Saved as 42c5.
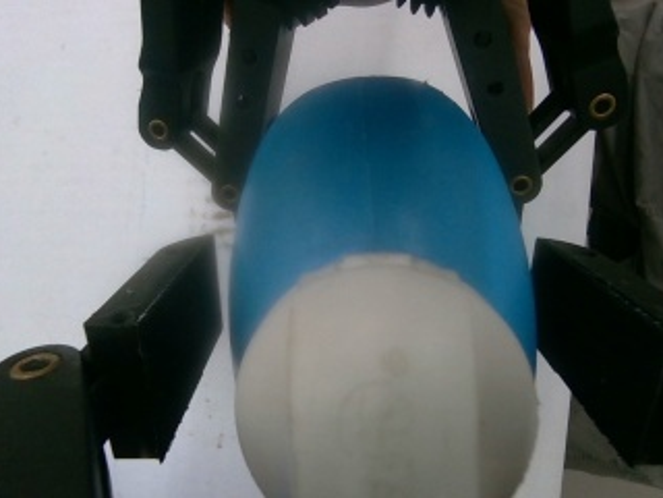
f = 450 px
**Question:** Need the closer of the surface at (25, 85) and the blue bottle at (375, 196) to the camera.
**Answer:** The blue bottle at (375, 196).

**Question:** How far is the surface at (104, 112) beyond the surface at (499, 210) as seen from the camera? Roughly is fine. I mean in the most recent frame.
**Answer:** Approx. 0.26 m.

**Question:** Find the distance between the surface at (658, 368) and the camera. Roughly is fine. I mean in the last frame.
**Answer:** Approx. 0.06 m.

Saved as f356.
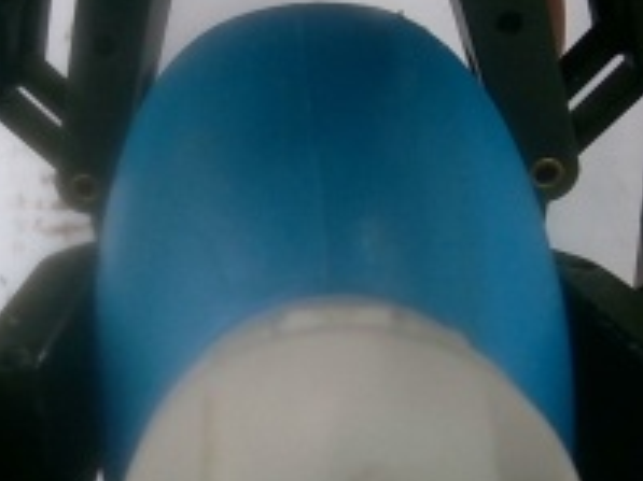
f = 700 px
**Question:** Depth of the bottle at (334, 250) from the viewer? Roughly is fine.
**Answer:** Approx. 0.06 m.

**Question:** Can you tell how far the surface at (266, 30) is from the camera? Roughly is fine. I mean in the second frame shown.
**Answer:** Approx. 0.07 m.

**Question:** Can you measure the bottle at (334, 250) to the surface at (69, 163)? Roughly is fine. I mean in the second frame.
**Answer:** Approx. 0.06 m.

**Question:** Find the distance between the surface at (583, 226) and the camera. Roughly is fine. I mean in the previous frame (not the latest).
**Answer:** Approx. 0.28 m.

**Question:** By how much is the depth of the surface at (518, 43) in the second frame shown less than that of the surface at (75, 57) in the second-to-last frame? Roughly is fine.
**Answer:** 0.24 m.

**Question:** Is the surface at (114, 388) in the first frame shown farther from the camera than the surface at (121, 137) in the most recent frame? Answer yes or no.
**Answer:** No.

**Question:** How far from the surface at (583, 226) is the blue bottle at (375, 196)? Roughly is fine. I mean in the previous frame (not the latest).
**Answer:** Approx. 0.27 m.

